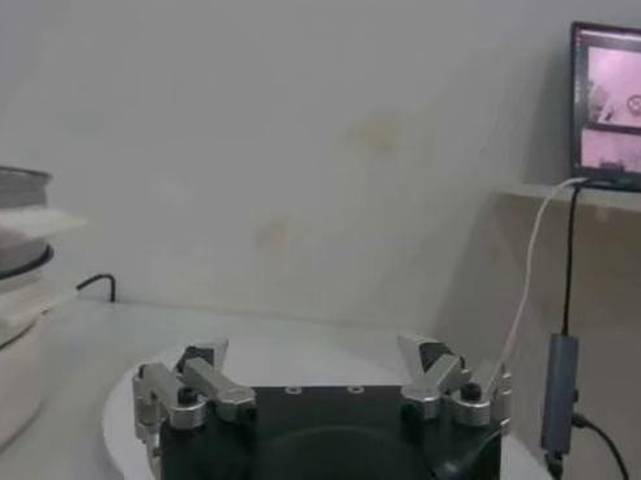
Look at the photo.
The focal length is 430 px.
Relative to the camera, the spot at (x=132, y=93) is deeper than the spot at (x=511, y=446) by 234 millimetres.
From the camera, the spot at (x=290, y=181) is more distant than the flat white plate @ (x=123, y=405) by 308 millimetres.
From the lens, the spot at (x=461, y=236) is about 715 millimetres away.
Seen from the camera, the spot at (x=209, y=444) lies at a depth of 132 millimetres.
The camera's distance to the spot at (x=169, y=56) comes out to 653 millimetres.
